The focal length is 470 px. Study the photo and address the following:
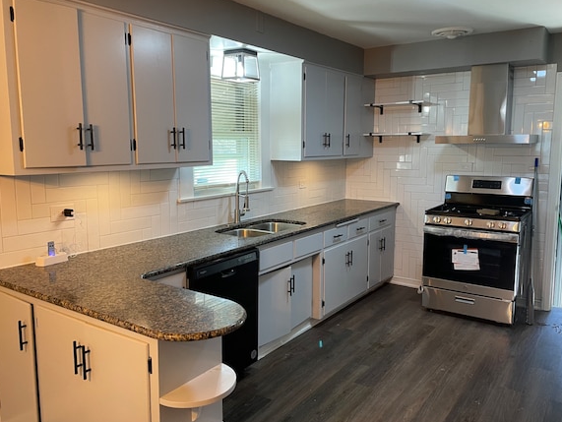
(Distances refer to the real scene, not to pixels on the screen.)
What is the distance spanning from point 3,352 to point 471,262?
357 cm

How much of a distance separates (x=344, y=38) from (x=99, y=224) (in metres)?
2.81

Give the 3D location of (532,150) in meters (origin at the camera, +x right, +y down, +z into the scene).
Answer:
(2.35, -0.56, 4.40)

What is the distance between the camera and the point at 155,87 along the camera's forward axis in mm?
2733

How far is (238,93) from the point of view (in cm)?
387

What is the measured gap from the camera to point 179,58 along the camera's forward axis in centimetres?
286

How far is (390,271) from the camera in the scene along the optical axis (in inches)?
204

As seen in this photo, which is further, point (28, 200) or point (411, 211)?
point (411, 211)

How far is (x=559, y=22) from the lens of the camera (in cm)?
376

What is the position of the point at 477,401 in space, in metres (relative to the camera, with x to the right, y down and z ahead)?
(1.21, 1.18, 2.92)

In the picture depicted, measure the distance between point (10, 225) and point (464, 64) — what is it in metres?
3.88

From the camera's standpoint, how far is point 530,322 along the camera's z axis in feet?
13.6

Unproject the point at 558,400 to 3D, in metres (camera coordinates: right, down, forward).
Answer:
(1.72, 1.17, 2.93)

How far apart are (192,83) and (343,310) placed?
2551mm

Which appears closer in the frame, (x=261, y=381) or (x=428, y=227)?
(x=261, y=381)

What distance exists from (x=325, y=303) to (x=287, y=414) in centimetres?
131

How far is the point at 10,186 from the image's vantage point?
245 cm

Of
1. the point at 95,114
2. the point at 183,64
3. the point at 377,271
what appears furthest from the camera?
the point at 377,271

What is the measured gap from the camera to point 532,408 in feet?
9.32

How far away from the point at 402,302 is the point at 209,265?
2.60 metres

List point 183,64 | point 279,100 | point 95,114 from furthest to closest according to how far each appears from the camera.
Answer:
point 279,100, point 183,64, point 95,114

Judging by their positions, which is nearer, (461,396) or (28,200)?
(28,200)

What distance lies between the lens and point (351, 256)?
4.32m
